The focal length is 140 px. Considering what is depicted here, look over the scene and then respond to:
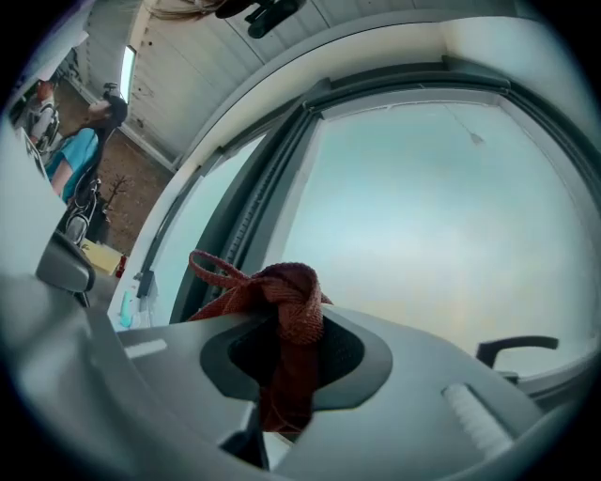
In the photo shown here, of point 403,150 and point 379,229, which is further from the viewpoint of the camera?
point 403,150

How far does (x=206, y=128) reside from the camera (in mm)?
1432

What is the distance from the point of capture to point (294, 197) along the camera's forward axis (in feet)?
1.268

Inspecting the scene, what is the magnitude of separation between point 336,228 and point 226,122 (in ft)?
6.262

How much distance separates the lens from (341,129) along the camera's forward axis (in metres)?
0.464

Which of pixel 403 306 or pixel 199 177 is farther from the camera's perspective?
pixel 199 177

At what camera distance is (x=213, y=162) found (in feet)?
5.435

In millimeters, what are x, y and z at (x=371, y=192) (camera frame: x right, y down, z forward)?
(150, -92, 272)

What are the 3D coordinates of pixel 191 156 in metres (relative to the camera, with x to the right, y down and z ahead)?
(-1.812, -1.317, 1.811)

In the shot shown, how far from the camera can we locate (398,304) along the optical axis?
157 millimetres

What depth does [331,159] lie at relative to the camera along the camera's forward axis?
0.400 m

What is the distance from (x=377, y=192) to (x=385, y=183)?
2.9cm

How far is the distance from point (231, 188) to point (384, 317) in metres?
0.428

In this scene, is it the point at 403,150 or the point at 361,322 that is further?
the point at 403,150

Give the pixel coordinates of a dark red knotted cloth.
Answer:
(292, 305)

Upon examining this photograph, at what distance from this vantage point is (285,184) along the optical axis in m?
0.388

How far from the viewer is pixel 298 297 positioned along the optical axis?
84 mm

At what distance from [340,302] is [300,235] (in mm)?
162
